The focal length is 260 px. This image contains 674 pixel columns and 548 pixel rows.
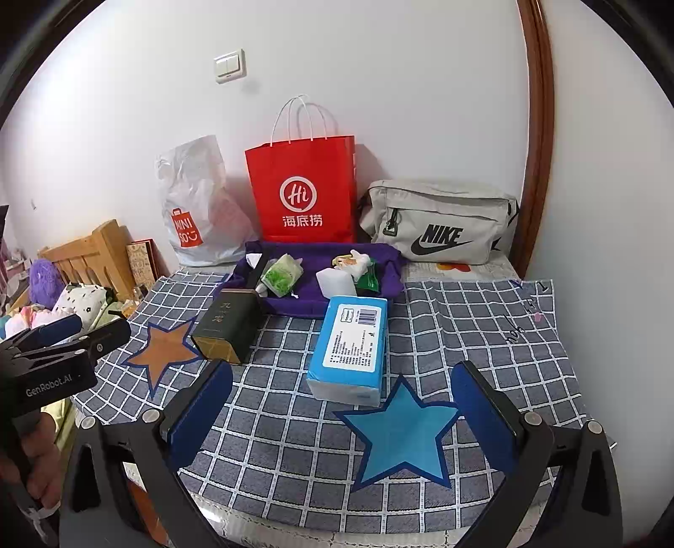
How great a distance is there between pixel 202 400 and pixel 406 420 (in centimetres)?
27.6

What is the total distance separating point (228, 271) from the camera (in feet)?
1.949

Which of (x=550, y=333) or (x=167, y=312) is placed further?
(x=167, y=312)

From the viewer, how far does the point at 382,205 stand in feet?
1.812

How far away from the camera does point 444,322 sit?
41.7 centimetres

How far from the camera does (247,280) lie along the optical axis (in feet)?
1.757

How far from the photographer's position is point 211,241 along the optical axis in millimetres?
552

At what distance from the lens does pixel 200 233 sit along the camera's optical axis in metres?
0.529

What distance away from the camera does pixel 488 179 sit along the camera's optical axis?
0.571m

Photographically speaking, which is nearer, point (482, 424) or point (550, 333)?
point (482, 424)

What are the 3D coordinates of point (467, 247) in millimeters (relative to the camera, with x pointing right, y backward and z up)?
(281, -532, 90)

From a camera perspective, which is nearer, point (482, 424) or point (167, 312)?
point (482, 424)

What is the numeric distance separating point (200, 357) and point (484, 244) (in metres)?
0.624

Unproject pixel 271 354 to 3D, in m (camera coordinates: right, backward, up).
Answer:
(-0.112, -0.389, -0.107)

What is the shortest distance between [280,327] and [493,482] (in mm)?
404

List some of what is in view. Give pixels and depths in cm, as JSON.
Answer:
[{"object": "blue star", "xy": [400, 430], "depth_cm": 27.7}]

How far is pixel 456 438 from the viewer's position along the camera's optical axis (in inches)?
10.04

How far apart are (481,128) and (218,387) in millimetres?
720
